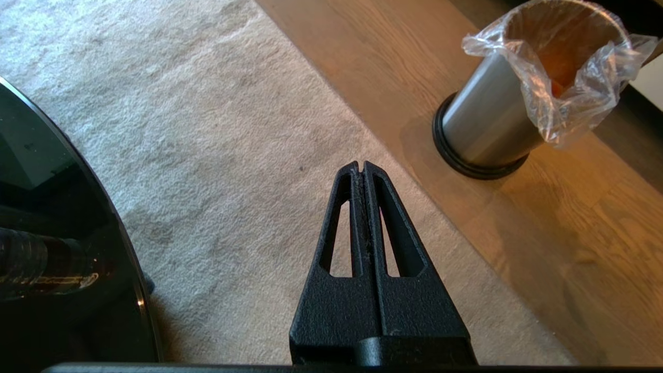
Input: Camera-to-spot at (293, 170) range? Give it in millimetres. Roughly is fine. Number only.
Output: 776
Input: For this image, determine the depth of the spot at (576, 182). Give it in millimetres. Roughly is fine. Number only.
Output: 784
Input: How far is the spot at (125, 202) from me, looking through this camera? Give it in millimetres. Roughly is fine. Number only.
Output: 750
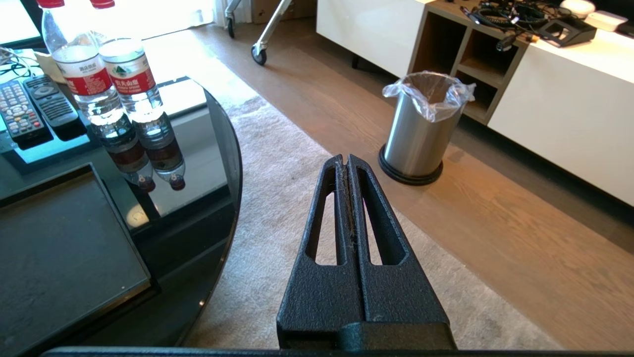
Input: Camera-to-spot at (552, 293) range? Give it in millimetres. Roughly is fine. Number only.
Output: 874
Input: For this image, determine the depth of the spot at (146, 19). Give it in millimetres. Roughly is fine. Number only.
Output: 1854
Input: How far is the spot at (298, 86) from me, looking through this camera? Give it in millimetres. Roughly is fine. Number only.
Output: 1535
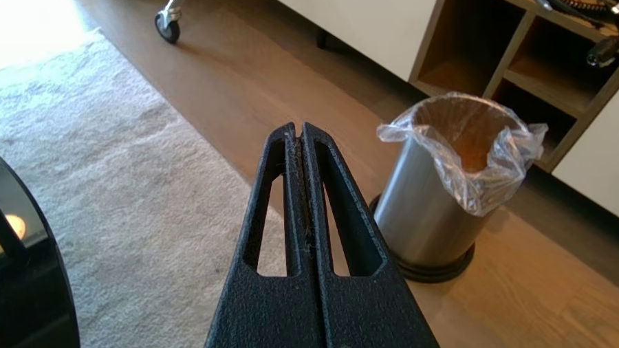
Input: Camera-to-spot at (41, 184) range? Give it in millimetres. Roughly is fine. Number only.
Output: 964
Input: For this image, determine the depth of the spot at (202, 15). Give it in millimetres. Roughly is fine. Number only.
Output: 1522
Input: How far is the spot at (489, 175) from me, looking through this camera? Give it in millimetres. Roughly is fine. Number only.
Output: 707
